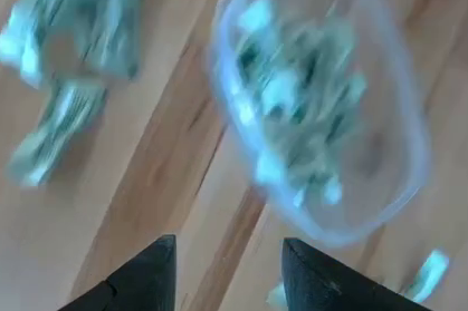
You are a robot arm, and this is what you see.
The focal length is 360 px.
* **distance, fingertips to the container at <383, 155>:** 0.198 m
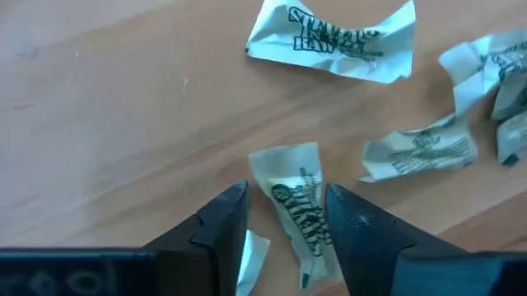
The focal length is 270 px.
* **distance, fingertips to the pale green packet at <286, 168>:** 0.014 m
